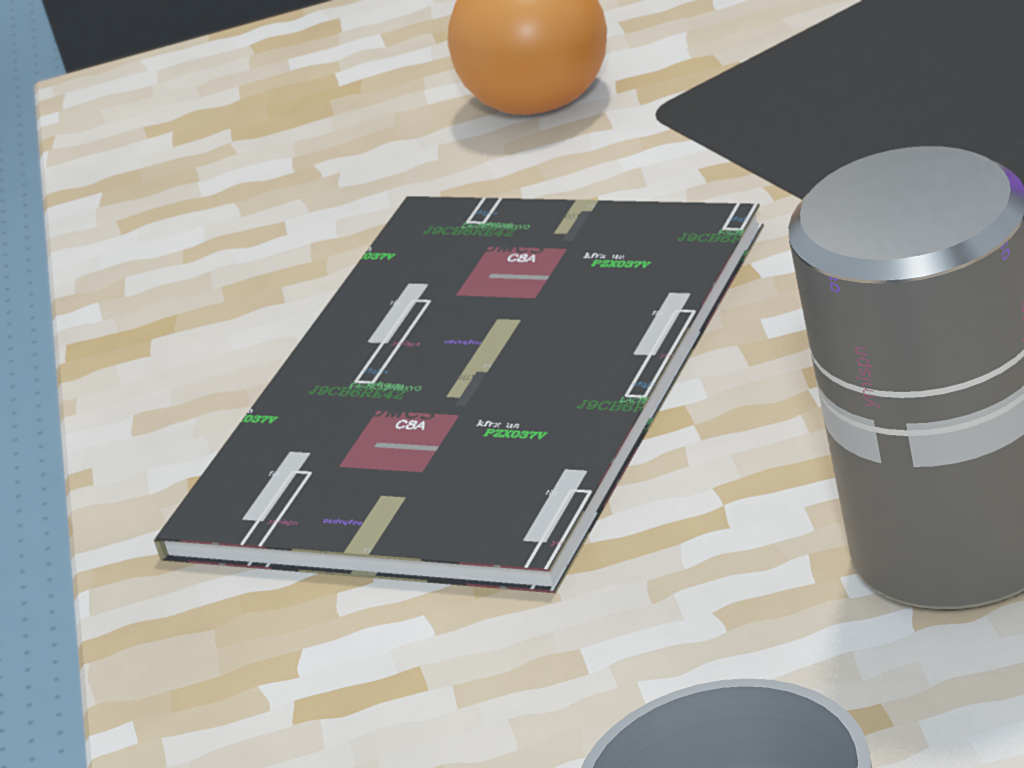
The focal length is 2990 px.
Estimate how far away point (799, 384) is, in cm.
97.7
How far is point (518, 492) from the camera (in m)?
0.945
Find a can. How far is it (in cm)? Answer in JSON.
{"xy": [921, 368], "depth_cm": 81.4}
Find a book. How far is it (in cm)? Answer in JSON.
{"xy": [468, 393], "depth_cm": 99.8}
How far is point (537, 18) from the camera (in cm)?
113.0
